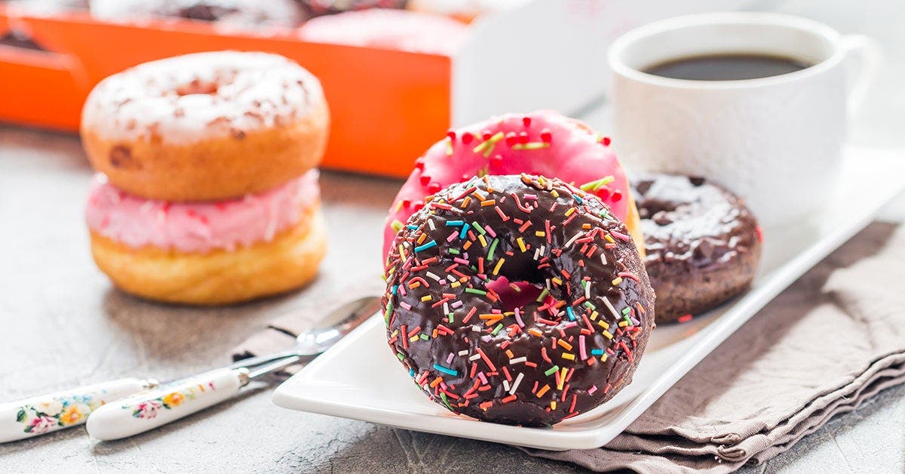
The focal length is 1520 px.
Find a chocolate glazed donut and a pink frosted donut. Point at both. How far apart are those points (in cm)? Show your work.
Chocolate glazed donut: pixel (516, 299), depth ≈ 48.0 cm
Pink frosted donut: pixel (519, 156), depth ≈ 51.9 cm
Difference across the image ≈ 4.7 cm
Depth difference = 51.9 − 48.0 = 3.9 cm
Distance = √(difference across the image² + depth difference²) = √(4.7² + 3.9²) = 6.1 cm
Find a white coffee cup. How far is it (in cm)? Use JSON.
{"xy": [741, 112], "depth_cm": 57.0}
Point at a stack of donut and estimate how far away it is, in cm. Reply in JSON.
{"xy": [207, 176], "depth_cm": 56.4}
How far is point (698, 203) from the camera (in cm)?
56.0
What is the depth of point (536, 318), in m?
0.459
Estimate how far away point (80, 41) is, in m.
0.732
